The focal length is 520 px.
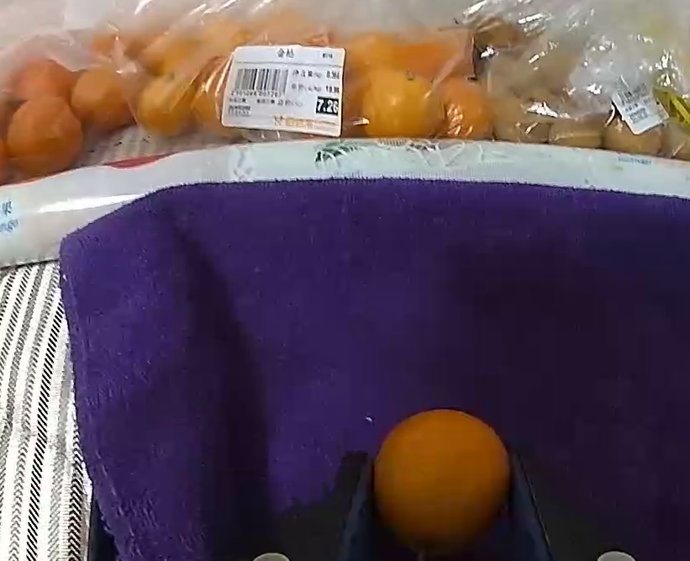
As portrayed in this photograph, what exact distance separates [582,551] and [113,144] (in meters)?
0.246

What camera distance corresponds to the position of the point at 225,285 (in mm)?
149

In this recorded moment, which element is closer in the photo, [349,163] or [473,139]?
[349,163]

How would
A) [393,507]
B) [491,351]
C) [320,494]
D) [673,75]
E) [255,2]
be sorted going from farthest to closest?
[255,2] → [673,75] → [491,351] → [320,494] → [393,507]

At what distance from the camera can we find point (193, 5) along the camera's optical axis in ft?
0.721

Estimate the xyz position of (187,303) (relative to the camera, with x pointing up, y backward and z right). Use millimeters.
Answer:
(-5, -135, -42)

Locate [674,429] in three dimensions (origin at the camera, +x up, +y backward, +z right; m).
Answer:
(-0.046, -0.133, 0.102)

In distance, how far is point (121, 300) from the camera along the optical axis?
125mm

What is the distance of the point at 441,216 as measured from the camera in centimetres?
15.5

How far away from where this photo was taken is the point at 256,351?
5.82 inches

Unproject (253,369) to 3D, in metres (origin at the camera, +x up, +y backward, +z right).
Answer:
(-0.025, -0.145, -0.027)

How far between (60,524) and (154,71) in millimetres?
199

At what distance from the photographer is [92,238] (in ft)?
0.442

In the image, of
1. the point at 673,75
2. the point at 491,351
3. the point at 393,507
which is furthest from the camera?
the point at 673,75

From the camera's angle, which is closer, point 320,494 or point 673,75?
point 320,494

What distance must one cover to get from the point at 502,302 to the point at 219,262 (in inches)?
3.47

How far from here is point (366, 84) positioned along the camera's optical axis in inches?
7.95

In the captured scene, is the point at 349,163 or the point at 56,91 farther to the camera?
the point at 56,91

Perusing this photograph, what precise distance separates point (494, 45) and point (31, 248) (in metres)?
0.221

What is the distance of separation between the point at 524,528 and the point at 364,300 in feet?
0.289

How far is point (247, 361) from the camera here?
14.5cm

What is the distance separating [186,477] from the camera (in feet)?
0.351

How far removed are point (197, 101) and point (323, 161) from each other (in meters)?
0.090
